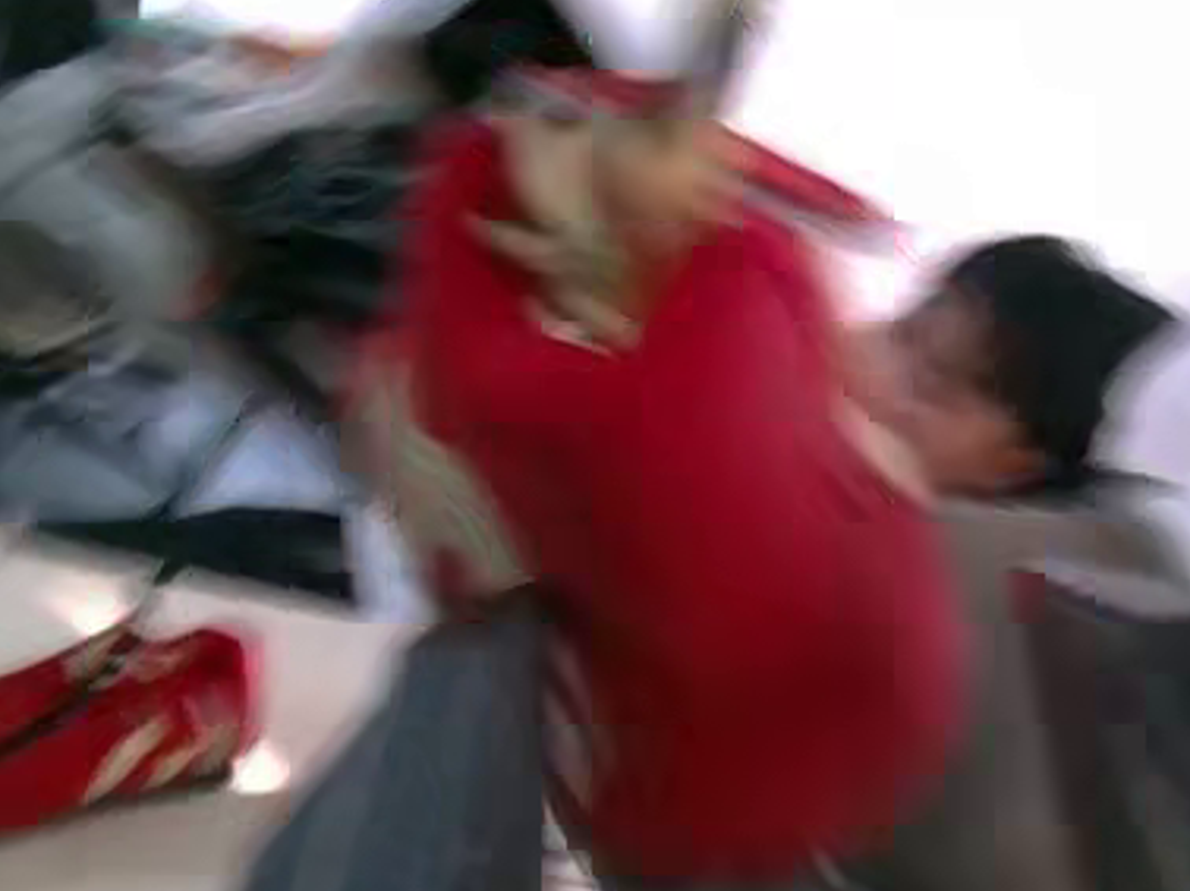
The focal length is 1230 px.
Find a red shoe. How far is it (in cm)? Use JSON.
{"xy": [130, 716], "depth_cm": 50.7}
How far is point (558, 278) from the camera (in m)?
0.107
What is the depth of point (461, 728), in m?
0.082
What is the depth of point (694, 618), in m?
0.099
